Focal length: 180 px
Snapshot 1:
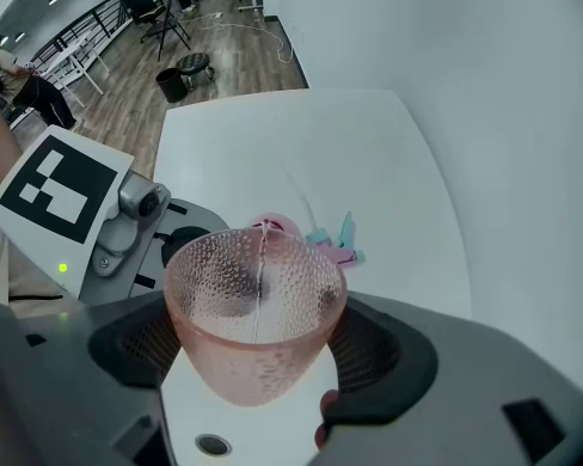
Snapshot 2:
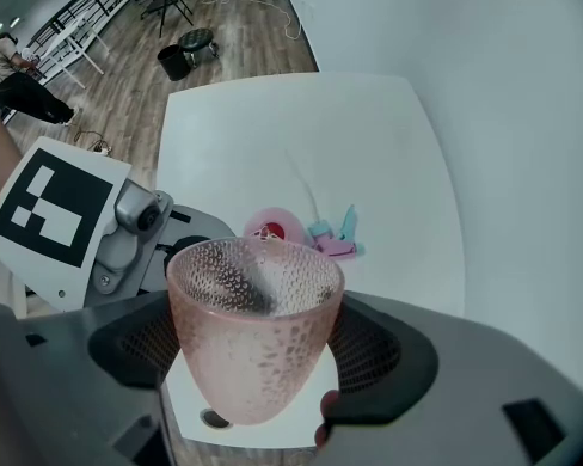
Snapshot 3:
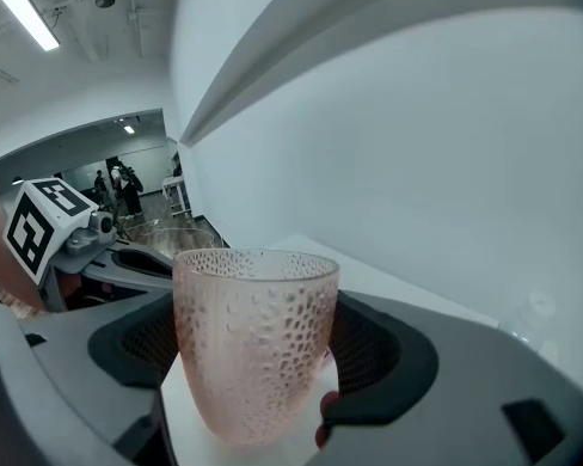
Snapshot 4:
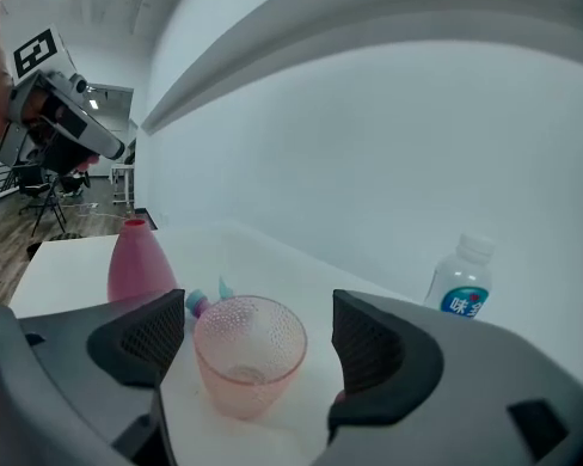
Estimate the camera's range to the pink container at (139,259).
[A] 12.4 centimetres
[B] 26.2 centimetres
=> [A] 12.4 centimetres
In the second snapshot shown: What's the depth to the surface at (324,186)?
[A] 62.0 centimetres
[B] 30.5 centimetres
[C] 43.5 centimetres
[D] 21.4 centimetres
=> [B] 30.5 centimetres
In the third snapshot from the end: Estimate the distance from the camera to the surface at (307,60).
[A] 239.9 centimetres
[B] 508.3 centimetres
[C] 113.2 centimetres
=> [C] 113.2 centimetres
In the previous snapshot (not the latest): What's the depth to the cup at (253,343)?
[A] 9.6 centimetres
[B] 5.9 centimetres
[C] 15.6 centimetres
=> [B] 5.9 centimetres
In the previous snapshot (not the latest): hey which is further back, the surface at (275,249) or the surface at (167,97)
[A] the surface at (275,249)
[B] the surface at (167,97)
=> [B] the surface at (167,97)
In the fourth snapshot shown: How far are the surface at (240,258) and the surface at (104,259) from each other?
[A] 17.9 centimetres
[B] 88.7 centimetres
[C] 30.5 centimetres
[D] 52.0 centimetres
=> [C] 30.5 centimetres
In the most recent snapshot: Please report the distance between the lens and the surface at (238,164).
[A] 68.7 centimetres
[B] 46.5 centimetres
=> [A] 68.7 centimetres
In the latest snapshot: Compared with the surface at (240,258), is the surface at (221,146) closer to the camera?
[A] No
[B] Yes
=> [A] No
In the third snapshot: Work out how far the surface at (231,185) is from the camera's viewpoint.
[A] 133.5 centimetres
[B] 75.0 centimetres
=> [A] 133.5 centimetres
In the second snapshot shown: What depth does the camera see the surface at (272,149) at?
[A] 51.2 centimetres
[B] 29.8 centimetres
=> [B] 29.8 centimetres
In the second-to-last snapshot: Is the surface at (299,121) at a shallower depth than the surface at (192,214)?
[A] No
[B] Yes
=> [B] Yes
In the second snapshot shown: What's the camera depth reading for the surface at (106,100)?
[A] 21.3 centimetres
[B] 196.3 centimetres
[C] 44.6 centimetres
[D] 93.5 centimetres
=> [D] 93.5 centimetres
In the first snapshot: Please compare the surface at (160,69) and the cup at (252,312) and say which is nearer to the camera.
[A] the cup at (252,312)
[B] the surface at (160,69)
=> [A] the cup at (252,312)
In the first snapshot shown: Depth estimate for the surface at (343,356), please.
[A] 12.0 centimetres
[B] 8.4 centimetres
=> [B] 8.4 centimetres
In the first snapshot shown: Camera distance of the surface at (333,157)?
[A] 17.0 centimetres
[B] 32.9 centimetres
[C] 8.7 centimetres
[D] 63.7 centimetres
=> [B] 32.9 centimetres
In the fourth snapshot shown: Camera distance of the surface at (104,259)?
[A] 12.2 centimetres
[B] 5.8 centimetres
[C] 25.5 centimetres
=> [C] 25.5 centimetres
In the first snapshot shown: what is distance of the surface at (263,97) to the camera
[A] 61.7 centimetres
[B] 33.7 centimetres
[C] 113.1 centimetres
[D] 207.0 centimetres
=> [B] 33.7 centimetres
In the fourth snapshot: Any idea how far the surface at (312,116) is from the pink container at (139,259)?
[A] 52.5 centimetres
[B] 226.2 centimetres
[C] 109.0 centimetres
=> [A] 52.5 centimetres
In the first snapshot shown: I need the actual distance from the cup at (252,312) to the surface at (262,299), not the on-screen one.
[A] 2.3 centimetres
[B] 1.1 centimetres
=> [B] 1.1 centimetres
